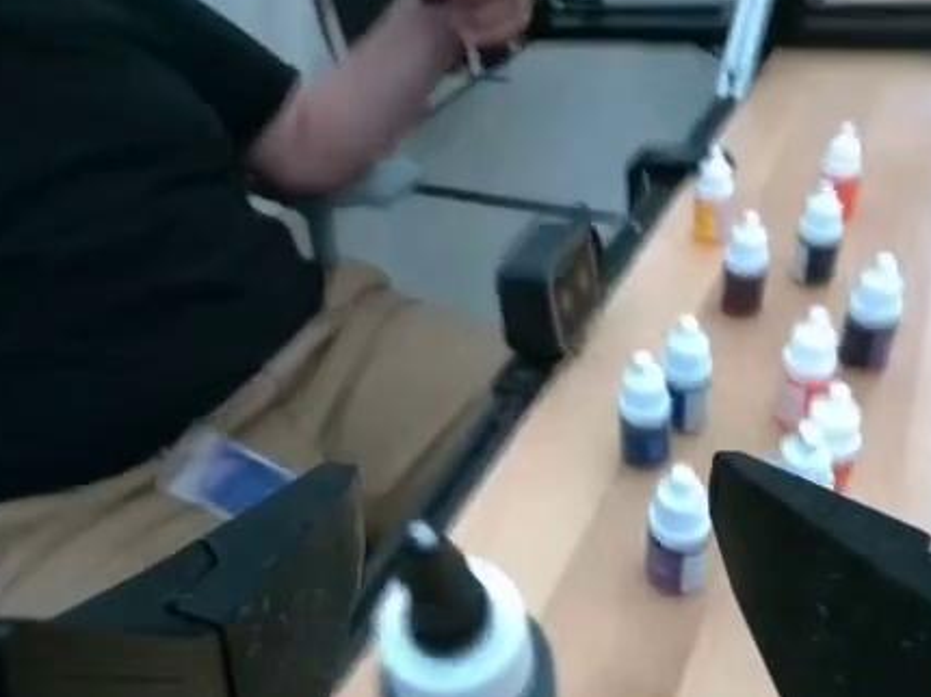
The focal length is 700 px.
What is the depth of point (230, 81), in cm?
71.0
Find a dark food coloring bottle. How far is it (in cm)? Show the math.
Position in the image: (875, 299)
Edge pixels: (863, 367), (886, 253)
Size in the image = √((886 - 863)² + (367 - 253)²) = 116 px
Real size ≈ 4.7 cm
Depth = focal length · real size / size in the image = 700 · 4.7 / 116 = 28.4 cm
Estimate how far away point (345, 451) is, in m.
0.644
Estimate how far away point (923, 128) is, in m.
0.446
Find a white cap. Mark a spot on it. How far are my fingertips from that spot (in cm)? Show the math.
Where the fingertips would meet: at (541, 479), depth ≈ 10.9 cm
White cap: at (689, 364), depth ≈ 25.7 cm
Forward = object depth - fingertip depth = 25.7 - 10.9 = 14.8 cm
Right of the fingertips ≈ 6.9 cm
Down from the fingertips ≈ -1.7 cm
Distance = √(forward² + right² + down²) = √(14.8² + 6.9² + (-1.7)²) = 16.4 cm
